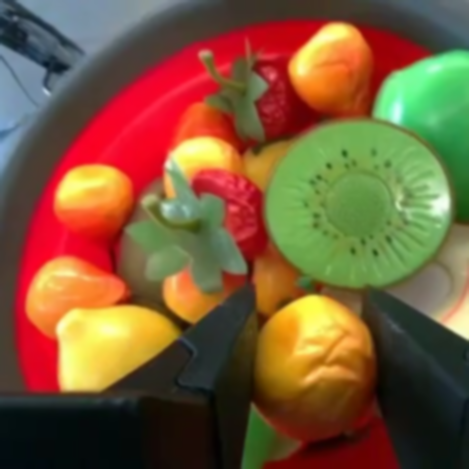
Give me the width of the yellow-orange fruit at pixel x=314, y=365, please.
25mm

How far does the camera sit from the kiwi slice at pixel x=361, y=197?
114mm

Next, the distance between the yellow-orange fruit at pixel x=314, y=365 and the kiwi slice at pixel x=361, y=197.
49mm

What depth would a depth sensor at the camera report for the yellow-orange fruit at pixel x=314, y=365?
84mm

